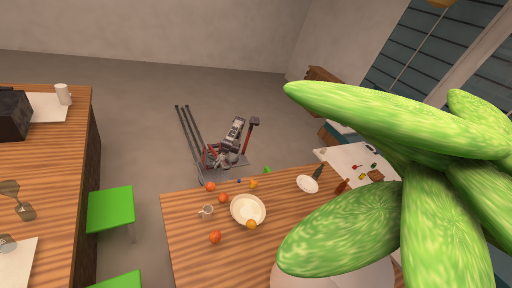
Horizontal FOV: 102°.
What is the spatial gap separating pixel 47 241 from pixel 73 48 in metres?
5.478

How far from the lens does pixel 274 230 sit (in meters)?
1.783

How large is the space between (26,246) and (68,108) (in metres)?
1.574

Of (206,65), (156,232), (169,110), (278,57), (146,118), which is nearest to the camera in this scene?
(156,232)

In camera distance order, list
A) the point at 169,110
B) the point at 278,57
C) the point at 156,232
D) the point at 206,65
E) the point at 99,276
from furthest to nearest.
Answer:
the point at 278,57, the point at 206,65, the point at 169,110, the point at 156,232, the point at 99,276

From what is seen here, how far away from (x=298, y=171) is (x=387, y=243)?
6.261ft

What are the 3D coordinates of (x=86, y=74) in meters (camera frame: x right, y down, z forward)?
(-3.687, -1.512, 4.521)

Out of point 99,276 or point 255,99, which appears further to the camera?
point 255,99

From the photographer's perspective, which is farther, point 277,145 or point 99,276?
point 277,145

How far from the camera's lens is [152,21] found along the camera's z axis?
5.234 m

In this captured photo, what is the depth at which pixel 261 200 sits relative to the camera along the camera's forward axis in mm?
1988

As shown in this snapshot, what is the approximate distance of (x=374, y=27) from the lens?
4.872m

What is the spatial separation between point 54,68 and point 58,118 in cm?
350.2

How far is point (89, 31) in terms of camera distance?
15.859 feet

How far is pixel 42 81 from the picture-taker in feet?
12.980

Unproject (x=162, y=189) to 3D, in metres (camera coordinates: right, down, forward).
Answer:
(-1.300, 0.633, 2.890)

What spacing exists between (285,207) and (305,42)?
630.6 cm

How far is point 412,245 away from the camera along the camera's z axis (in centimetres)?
45.2

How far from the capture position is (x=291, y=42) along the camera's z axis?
7404 millimetres

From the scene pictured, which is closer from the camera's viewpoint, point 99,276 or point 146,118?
point 99,276

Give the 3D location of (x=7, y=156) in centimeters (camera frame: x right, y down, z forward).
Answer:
(-200.2, 10.1, 167.4)

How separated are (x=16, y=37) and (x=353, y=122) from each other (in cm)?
692.4

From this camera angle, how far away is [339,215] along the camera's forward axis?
56.2cm
